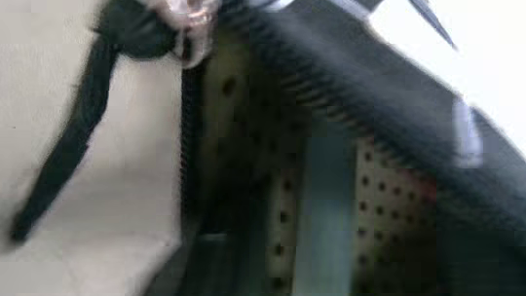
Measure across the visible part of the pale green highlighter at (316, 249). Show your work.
Physical size ≈ 1.5 cm
Edge pixels: (296, 248), (353, 251)
Apparent size = √((353 − 296)² + (251 − 248)²) = 57 px
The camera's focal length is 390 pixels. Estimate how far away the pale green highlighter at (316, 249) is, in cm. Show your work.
Distance from the camera = focal length × physical size ÷ apparent size = 390 × 1.5 ÷ 57 = 10.3 cm
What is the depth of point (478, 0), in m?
0.176
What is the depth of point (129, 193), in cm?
10.5
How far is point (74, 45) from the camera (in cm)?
9.1
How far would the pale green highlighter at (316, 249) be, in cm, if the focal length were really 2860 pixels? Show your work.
Distance from the camera = focal length × physical size ÷ apparent size = 2860 × 1.5 ÷ 57 = 75.3 cm
